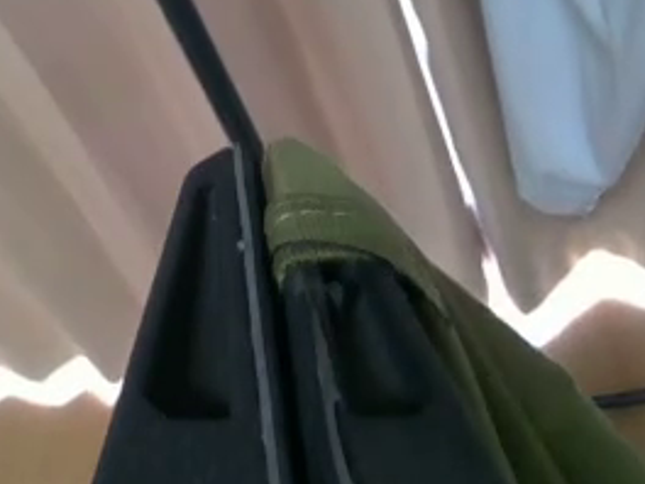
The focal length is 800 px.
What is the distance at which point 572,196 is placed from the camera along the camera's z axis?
33.20 inches

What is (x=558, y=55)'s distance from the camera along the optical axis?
26.85 inches

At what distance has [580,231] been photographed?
1.025 m

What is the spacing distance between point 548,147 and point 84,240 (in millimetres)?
612

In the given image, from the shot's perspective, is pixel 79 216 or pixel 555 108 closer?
pixel 555 108

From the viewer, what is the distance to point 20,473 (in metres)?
1.246

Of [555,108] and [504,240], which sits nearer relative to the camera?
[555,108]

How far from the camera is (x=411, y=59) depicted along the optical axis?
32.25 inches

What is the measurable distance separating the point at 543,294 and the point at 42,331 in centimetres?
73.3

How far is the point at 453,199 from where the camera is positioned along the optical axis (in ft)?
3.157

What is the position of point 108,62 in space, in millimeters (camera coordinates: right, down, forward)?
(-231, -196, 836)

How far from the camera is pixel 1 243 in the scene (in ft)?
3.461

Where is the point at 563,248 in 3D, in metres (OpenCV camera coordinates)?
(0.293, 0.006, 1.044)

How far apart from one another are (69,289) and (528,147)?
2.223 feet

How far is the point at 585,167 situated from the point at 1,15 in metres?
0.596

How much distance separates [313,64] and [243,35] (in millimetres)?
82

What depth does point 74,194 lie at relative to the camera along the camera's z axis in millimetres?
987

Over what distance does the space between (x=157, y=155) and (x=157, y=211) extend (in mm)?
98

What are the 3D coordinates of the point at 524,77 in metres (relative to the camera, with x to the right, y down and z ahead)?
(0.173, -0.145, 0.724)

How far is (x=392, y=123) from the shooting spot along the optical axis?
88.5cm
